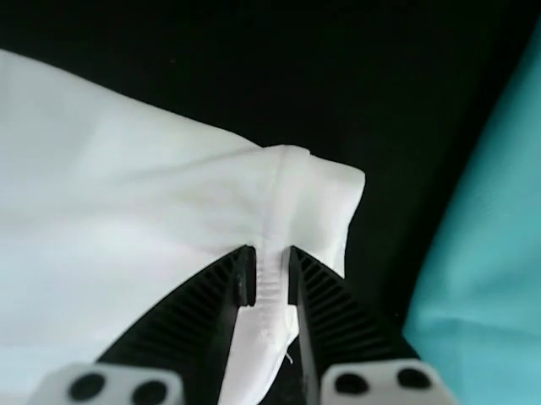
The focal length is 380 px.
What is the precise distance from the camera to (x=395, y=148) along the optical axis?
0.475ft

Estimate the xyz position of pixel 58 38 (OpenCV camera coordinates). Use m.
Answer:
(-0.071, -0.055, 0.133)

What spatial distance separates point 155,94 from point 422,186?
0.347ft

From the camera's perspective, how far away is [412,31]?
0.442 ft

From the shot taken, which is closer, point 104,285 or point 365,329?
point 365,329

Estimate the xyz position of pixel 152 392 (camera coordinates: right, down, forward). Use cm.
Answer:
(-2.1, 3.7, 7.2)

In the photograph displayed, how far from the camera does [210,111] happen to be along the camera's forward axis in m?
0.140

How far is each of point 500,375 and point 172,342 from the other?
127mm

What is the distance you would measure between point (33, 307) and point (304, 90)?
133 mm

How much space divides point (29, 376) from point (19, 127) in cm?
10.2

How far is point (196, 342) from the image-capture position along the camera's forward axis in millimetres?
88

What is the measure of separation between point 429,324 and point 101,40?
6.19 inches

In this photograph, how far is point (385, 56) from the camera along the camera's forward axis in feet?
0.447

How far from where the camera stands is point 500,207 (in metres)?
0.137

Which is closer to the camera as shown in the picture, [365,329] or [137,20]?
[365,329]

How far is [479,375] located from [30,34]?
0.203 m

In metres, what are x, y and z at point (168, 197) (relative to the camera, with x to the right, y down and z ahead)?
(-0.036, 0.000, 0.141)

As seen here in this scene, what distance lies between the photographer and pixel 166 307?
0.324ft

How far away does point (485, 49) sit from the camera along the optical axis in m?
0.137

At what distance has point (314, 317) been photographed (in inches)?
3.78
